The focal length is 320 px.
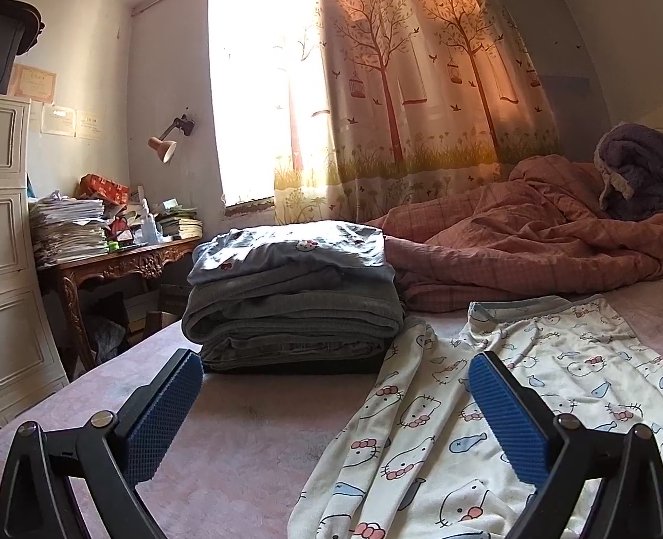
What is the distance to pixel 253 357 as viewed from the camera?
41.7 centimetres

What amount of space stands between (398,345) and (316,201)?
3.717 feet

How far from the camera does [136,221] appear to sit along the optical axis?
4.030 ft

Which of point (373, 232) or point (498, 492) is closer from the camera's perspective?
point (498, 492)

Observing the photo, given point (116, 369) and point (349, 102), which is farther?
point (349, 102)

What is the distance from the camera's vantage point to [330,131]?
133.6 cm

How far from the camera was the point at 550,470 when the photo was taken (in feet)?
0.165

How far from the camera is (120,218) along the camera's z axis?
1.169 metres

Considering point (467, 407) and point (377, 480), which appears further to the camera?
point (467, 407)

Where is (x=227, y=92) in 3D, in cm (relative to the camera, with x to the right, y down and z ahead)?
(-56.8, -94.9, 145.3)

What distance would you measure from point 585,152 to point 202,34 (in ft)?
7.508

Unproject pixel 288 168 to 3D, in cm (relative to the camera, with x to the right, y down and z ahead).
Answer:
(-19.8, -46.4, 140.1)

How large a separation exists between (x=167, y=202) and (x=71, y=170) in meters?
0.595

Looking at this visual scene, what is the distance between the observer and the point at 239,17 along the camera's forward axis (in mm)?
1355

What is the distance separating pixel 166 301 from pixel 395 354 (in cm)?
144.1

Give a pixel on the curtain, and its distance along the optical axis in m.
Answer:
(412, 70), 1.243 m

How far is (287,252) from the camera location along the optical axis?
42.6 centimetres

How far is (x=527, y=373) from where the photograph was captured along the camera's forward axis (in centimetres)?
29.2
